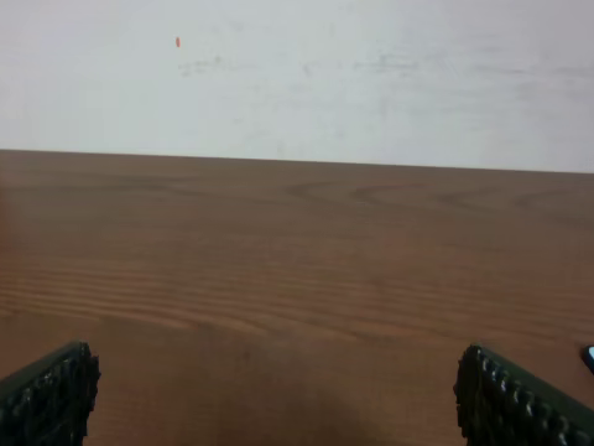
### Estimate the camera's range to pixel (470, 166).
Roughly 24.2 inches.

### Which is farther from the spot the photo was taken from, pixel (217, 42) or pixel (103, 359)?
Pixel (217, 42).

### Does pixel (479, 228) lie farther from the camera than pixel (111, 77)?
No.

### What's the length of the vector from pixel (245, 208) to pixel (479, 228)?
Roughly 10.7 inches.

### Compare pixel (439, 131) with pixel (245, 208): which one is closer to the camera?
Pixel (245, 208).

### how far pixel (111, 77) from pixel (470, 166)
Roughly 21.5 inches.

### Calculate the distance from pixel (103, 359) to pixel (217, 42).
Roughly 16.8 inches.

